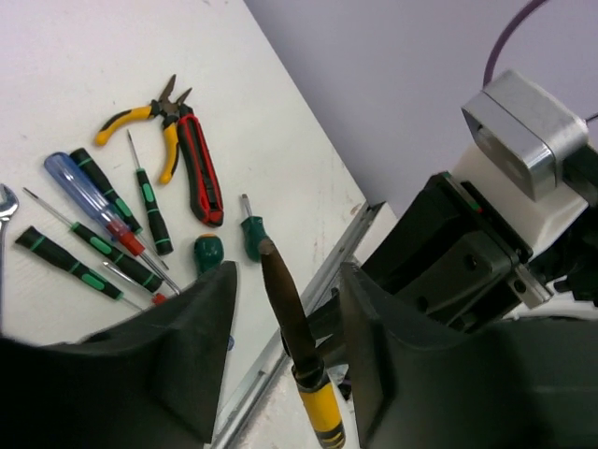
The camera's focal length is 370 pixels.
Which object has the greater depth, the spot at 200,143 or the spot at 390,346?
the spot at 200,143

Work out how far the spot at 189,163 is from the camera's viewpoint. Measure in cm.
43.9 cm

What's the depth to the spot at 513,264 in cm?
16.0 cm

